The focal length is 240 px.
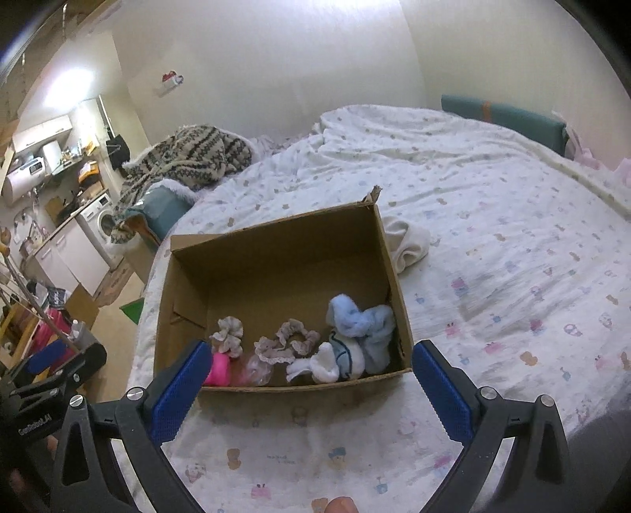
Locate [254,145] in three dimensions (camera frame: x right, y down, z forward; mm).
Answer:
(-279, -609, 1017)

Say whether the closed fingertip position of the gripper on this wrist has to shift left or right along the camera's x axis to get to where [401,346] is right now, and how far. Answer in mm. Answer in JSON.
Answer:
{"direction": "right", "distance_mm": 96}

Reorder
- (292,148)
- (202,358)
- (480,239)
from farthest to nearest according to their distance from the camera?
(292,148) → (480,239) → (202,358)

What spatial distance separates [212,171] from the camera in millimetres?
797

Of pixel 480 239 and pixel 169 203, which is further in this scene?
pixel 169 203

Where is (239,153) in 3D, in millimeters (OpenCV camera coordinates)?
(-337, -553, 980)

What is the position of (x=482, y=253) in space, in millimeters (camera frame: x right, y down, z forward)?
(275, -33, 326)

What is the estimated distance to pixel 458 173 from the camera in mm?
574

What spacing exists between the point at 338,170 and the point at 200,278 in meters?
0.62

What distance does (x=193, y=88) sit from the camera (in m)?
1.18

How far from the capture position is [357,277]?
13.17 inches

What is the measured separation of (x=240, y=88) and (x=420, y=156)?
4.378 feet

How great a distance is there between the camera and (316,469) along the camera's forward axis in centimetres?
19.0

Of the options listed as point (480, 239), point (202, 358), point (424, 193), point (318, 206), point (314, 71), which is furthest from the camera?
point (314, 71)

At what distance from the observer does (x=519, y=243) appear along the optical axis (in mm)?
315

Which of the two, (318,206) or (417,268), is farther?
(318,206)

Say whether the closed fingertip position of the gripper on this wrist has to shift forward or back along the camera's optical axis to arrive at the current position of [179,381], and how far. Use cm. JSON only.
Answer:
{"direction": "back", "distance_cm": 5.3}

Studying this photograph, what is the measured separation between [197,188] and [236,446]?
80.4cm

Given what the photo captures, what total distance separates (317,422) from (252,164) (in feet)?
3.60

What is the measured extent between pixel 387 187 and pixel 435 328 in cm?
44.2

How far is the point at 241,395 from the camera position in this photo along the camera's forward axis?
0.895ft

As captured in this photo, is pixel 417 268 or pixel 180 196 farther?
pixel 180 196

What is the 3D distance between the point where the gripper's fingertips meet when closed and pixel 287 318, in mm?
206

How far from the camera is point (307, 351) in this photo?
0.937 feet

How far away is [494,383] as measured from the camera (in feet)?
0.61

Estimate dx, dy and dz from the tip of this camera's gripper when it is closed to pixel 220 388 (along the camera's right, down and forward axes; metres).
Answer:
(-0.091, 0.074, 0.074)

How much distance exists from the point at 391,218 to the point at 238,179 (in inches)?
28.20
